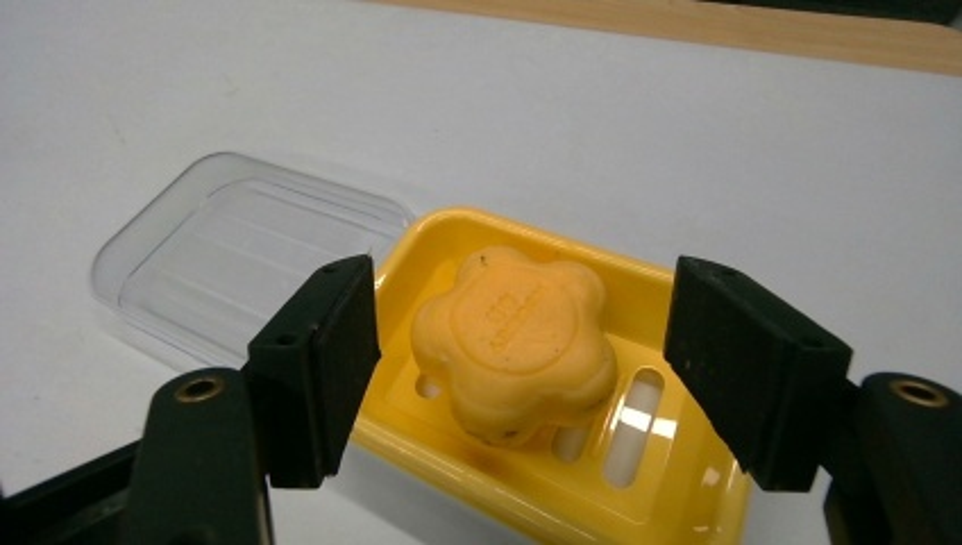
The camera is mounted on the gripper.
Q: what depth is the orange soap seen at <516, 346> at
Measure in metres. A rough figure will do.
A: 0.14 metres
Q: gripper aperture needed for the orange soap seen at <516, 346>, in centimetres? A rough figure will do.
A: 6 centimetres
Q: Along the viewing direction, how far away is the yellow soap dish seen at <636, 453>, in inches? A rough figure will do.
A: 6 inches
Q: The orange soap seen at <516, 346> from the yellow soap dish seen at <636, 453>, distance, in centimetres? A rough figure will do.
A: 6 centimetres
